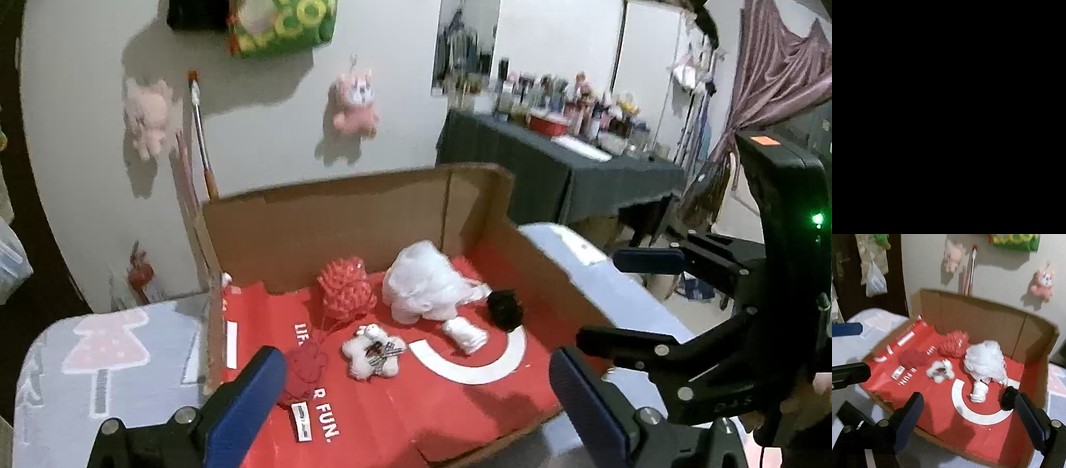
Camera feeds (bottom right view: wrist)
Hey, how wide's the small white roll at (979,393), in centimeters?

Close to 2.7 cm.

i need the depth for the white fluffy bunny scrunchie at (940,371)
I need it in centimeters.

About 31.1 cm.

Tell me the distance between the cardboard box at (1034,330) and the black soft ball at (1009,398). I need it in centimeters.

About 15.6 cm.

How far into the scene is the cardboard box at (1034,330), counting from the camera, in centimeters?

Roughly 28.2 cm from the viewpoint.

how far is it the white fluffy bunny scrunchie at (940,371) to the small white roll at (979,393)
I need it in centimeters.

It comes to 10.3 cm.

